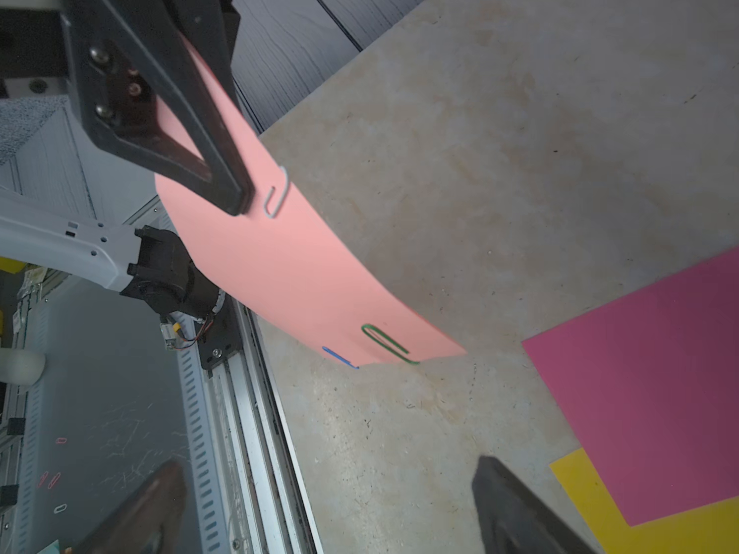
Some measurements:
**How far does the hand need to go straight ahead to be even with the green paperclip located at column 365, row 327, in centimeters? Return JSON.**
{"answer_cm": 5.4}

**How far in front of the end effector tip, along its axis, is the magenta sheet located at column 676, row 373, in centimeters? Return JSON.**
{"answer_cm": 15.1}

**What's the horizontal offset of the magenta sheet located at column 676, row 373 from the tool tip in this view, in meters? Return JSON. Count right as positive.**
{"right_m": 0.281}

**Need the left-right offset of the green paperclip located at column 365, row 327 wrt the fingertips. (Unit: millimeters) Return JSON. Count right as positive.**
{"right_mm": 13}

